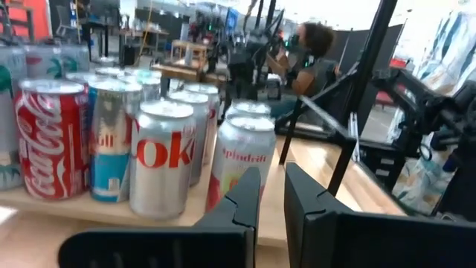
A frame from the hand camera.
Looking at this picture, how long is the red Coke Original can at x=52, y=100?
129 millimeters
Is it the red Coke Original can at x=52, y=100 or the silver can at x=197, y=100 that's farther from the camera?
the silver can
